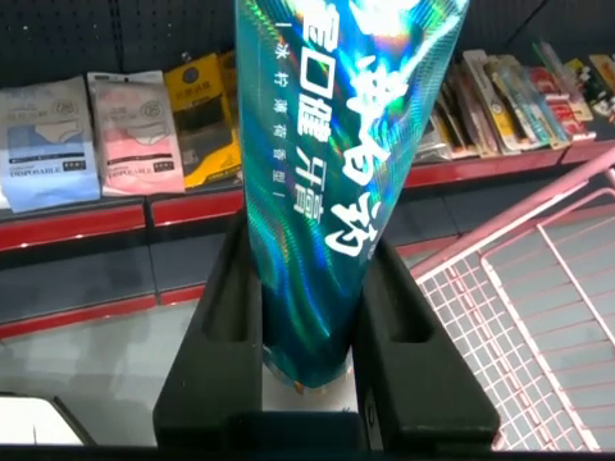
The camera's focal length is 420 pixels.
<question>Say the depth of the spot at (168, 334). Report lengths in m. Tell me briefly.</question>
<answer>The spot at (168, 334) has a depth from the camera of 0.971m.</answer>
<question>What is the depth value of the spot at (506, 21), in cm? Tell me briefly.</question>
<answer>Measured from the camera, the spot at (506, 21) is 99.0cm away.</answer>
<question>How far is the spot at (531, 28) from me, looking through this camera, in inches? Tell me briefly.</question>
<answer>Along the camera's viewing axis, the spot at (531, 28) is 41.4in out.</answer>
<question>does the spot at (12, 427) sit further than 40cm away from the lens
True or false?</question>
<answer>True</answer>
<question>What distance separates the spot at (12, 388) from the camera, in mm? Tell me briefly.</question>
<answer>Along the camera's viewing axis, the spot at (12, 388) is 846mm out.</answer>
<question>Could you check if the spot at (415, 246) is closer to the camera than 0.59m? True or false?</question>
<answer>False</answer>
